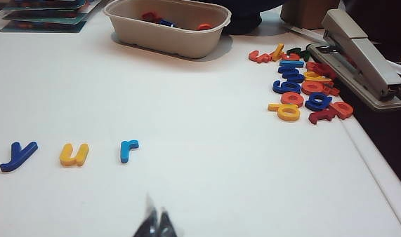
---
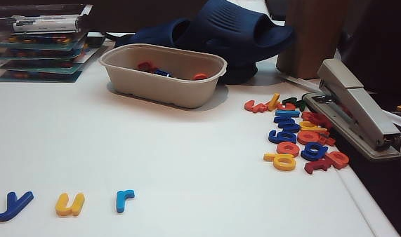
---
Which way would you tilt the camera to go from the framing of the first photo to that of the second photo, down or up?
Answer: up
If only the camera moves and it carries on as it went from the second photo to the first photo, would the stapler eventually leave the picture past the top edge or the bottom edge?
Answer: the top edge
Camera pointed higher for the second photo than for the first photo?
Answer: yes
